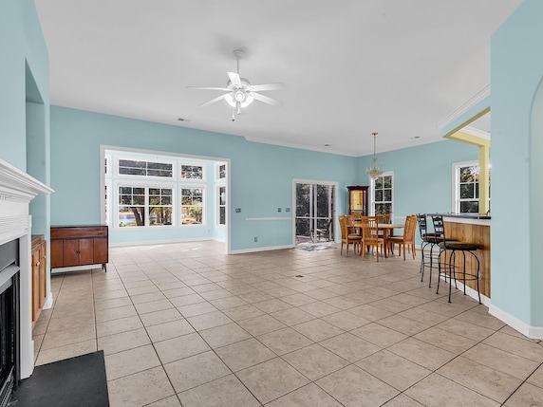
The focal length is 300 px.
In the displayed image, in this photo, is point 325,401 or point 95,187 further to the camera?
point 95,187

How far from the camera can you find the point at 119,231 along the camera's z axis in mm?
8594

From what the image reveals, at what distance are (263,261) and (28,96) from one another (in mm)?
4637

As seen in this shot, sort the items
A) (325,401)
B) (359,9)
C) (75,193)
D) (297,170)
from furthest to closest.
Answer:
(297,170) → (75,193) → (359,9) → (325,401)

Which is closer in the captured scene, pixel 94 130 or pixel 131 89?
pixel 131 89

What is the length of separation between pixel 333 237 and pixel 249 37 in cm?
740

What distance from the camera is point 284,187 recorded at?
27.0ft

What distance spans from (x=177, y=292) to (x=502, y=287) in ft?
12.4

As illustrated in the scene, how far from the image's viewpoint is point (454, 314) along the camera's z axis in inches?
126

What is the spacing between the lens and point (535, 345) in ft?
8.02

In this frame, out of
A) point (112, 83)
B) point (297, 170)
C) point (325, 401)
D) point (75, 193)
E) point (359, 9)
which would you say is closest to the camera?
point (325, 401)

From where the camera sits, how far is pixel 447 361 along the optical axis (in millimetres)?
2209

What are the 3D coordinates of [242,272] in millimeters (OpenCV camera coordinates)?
(-510, 1222, 5203)

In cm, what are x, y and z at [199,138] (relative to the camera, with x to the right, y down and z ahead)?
(-164, -150, 674)

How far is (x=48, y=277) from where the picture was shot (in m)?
3.62

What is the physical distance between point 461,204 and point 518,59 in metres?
5.46

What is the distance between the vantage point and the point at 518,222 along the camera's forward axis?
8.94 ft

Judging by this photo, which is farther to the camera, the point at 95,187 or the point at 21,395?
the point at 95,187

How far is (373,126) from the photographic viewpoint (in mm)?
6586

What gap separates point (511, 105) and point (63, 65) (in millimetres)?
5094

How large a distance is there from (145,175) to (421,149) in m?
8.06

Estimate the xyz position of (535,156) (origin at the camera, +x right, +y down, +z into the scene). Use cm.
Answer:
(233, -42, 260)

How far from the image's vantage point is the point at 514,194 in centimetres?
279
